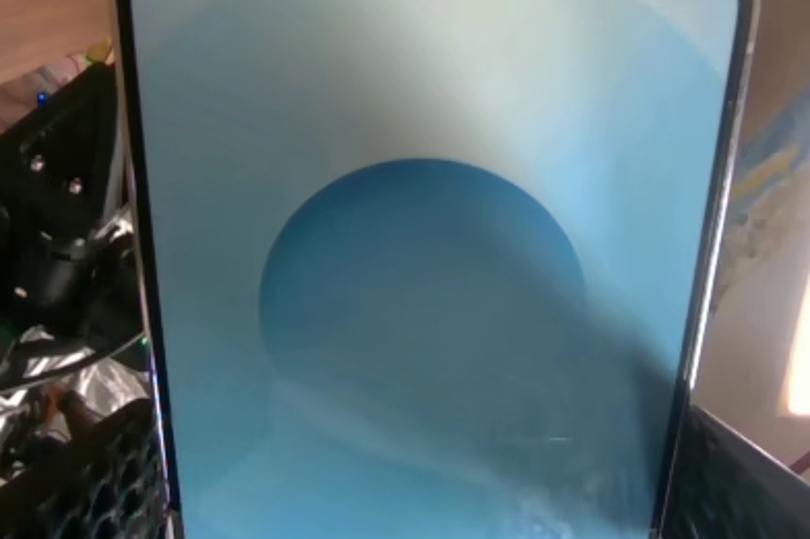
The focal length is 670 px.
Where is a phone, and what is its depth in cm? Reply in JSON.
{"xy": [432, 91], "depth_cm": 7.4}
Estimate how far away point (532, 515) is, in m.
0.092
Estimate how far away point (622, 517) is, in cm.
9.2
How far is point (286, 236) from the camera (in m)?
0.080
